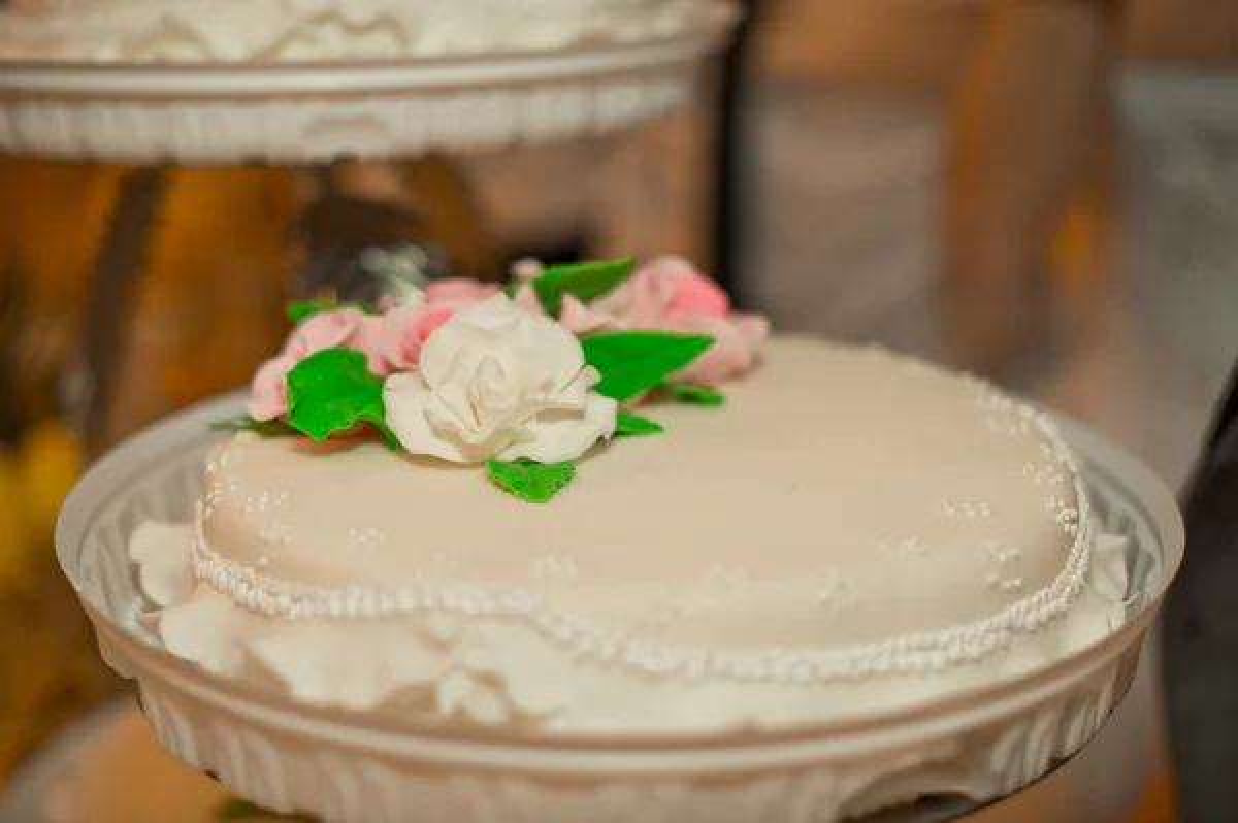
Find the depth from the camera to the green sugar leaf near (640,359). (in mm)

620 mm

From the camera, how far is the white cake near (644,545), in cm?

53.5 cm

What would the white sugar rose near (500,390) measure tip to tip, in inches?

2.5 in

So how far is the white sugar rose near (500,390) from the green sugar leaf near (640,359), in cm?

7.4 cm

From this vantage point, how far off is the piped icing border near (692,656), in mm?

505 mm

